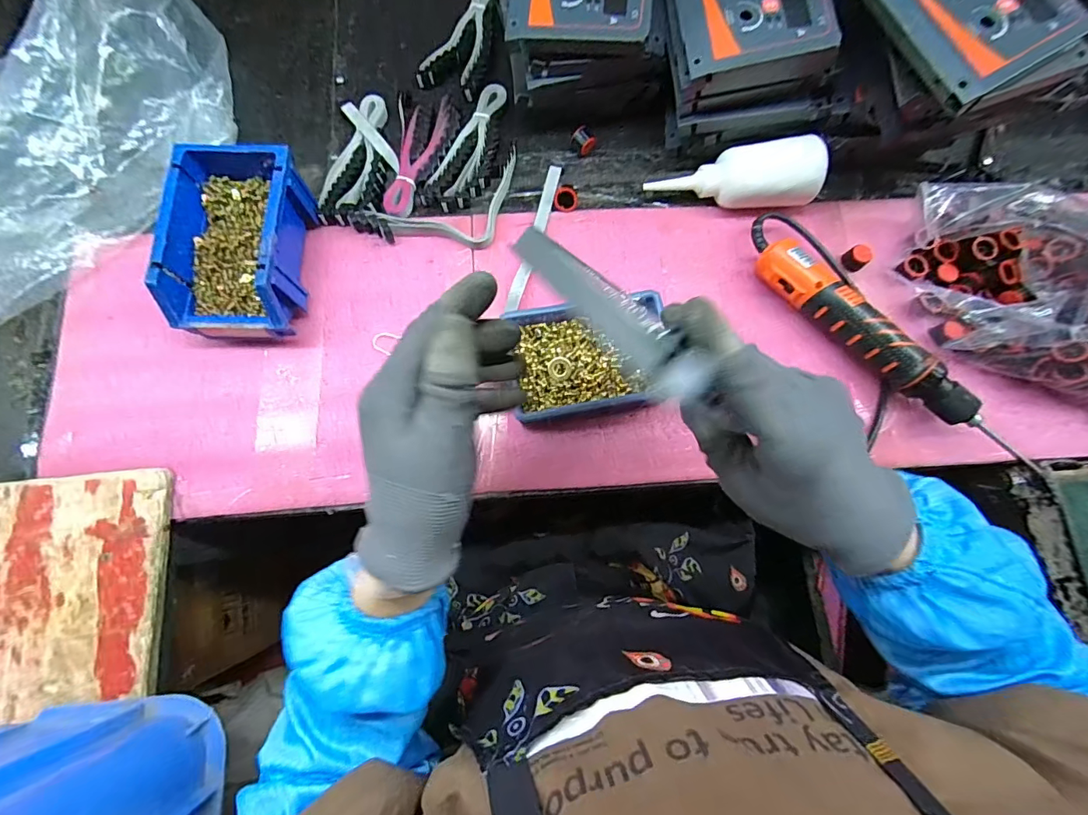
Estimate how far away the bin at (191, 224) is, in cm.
42.0
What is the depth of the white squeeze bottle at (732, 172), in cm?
46.9
